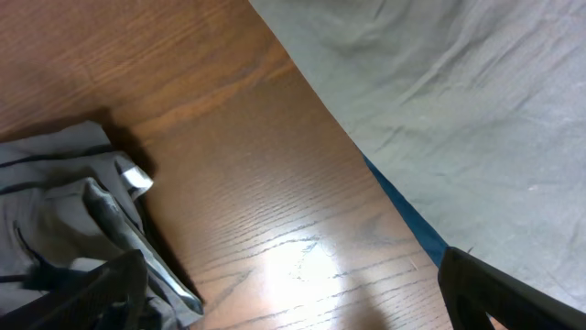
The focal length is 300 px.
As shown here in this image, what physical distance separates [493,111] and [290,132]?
0.672ft

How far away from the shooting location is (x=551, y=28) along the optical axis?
0.913 feet

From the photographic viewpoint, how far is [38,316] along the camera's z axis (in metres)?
0.062

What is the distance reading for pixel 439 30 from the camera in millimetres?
282

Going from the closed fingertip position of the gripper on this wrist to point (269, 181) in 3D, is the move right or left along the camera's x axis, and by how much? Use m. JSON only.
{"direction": "left", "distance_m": 0.023}

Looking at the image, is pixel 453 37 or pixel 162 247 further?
pixel 162 247

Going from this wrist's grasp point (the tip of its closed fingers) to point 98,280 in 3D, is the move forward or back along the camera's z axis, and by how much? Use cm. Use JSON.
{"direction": "back", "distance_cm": 1.8}

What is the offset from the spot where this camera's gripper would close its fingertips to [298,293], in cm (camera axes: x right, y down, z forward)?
(1.0, 11.7, 25.2)

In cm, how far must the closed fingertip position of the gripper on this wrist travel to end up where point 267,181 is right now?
23.5

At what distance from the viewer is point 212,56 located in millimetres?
310

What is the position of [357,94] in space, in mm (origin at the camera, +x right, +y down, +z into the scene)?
(68, -70, 302)

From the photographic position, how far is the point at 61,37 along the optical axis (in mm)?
317

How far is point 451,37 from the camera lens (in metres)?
0.283

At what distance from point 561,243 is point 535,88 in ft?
0.546

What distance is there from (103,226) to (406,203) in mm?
333

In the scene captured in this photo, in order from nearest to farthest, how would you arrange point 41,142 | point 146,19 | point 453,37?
point 453,37 < point 146,19 < point 41,142

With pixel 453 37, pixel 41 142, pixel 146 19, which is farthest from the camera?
pixel 41 142

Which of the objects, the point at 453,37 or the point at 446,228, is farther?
the point at 446,228

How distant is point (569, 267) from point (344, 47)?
333 millimetres

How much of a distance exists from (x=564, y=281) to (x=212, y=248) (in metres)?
0.387

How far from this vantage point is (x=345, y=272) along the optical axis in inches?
13.31

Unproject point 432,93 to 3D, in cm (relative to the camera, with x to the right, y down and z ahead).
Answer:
(14.2, -7.0, 29.5)

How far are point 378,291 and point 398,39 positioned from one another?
272mm

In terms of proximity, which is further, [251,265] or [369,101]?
[251,265]

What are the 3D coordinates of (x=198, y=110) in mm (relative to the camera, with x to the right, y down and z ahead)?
(-99, -58, 320)

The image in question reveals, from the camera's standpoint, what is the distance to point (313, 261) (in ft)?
1.112

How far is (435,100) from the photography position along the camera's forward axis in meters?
0.296
